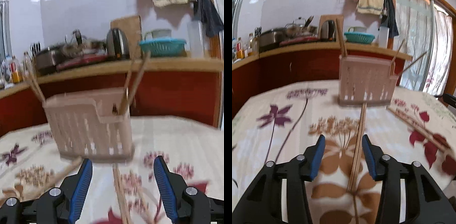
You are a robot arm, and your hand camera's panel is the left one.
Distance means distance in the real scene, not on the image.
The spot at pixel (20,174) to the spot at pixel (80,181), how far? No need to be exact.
approx. 328 mm
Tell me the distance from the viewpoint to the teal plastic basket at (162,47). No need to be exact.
approx. 780 mm
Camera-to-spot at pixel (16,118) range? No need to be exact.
approx. 893 mm
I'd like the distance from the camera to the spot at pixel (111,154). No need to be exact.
approx. 312 mm
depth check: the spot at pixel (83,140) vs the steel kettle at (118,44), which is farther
the steel kettle at (118,44)
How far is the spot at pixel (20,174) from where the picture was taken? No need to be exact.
approx. 316 mm
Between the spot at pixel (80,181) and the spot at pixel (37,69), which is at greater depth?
the spot at pixel (37,69)
